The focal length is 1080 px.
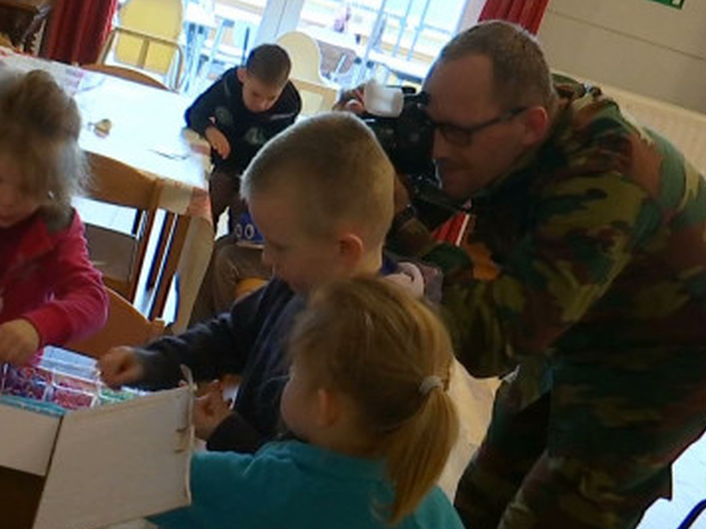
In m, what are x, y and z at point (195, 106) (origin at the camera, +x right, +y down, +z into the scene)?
(-0.49, -0.49, 3.31)

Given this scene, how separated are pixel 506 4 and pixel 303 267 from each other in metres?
4.21

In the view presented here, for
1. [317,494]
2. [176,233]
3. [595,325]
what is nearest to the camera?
[317,494]

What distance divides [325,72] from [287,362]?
4233 millimetres

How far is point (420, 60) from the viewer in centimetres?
570

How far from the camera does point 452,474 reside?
332 centimetres

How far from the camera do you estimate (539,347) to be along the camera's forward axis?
1.52m

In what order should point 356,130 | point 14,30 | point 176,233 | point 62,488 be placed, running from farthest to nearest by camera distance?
point 14,30
point 176,233
point 356,130
point 62,488

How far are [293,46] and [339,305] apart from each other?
14.0ft

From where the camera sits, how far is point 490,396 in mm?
4306

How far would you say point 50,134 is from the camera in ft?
5.37

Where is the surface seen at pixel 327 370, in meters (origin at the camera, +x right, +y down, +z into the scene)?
(-0.03, 0.11, 1.13)

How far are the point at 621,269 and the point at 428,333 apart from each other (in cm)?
54

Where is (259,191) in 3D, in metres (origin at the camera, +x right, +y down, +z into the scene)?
(-0.12, -0.10, 1.42)

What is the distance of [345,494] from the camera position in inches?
44.0

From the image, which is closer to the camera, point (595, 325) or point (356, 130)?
point (356, 130)

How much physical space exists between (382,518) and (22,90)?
0.92 meters

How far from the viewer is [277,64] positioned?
3.63m

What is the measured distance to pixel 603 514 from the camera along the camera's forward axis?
1748 millimetres

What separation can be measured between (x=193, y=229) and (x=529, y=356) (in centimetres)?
114

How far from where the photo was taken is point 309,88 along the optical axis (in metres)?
5.11

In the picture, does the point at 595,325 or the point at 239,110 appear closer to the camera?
the point at 595,325

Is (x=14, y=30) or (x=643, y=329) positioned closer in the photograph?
(x=643, y=329)
